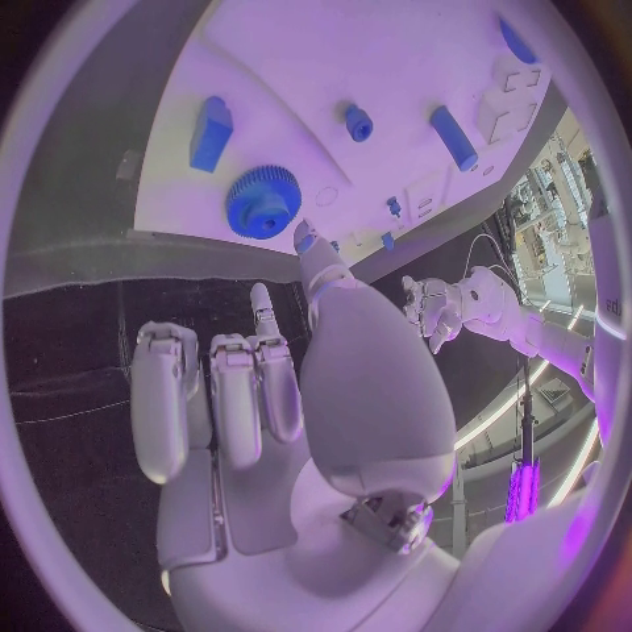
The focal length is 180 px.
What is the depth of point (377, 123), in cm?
8.1
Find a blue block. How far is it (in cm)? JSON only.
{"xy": [210, 132], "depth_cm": 4.9}
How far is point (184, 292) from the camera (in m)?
0.592
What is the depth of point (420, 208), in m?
0.221
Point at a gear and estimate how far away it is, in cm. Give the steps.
Position in the image: (262, 200)
Edge pixels: (263, 166), (263, 238)
Size in the image = 238 - 166 = 72 px
Real size: about 4.6 cm
Depth = focal length * real size / size in the image = 180 * 4.6 / 72 = 11.5 cm
